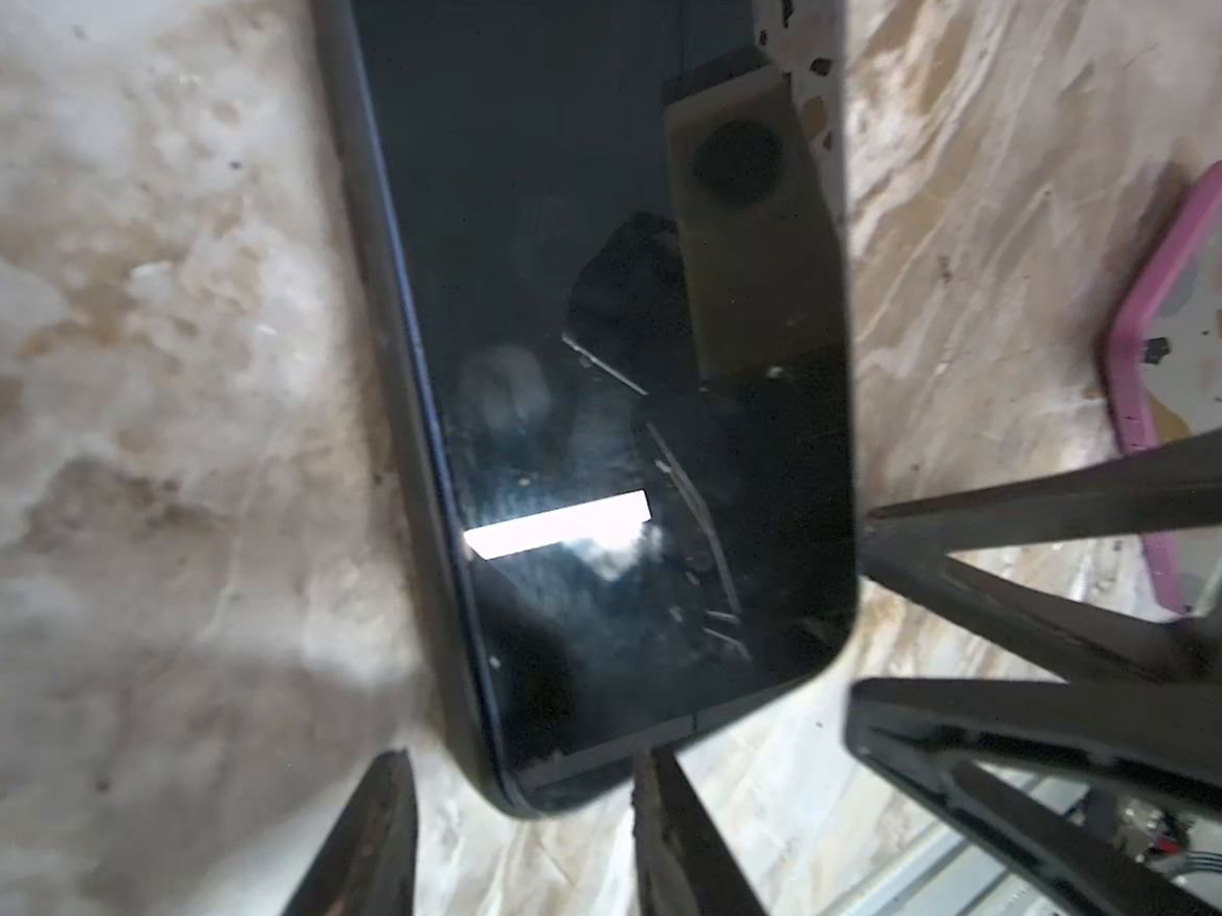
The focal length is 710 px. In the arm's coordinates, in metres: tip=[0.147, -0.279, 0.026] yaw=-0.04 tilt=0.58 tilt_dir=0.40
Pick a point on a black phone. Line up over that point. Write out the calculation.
Black phone: pixel (589, 172)
Spot straight below the gripper: (486, 754)
Error right in the image: about 0.017 m
Error up in the image: about 0.077 m
Image right, in the arm's axes = (cos(yaw), sin(yaw)) = (cos(-0.04), sin(-0.04)) = (0.999, -0.040)
Image up, in the arm's axes = (-sin(yaw), cos(yaw)) = (0.040, 0.999)
Move = error right * image right + error up * image up = 0.017 * (0.999, -0.040) + 0.077 * (0.040, 0.999) = (0.020, 0.076) m
New position = tip + move = (0.147, -0.279) + (0.020, 0.076) = (0.167, -0.203) m
Distance to move = sqrt(0.020^2 + 0.076^2) = 0.079 m
Lined up before moving (within 0.02 m)? 0.079 >= 0.02, so no
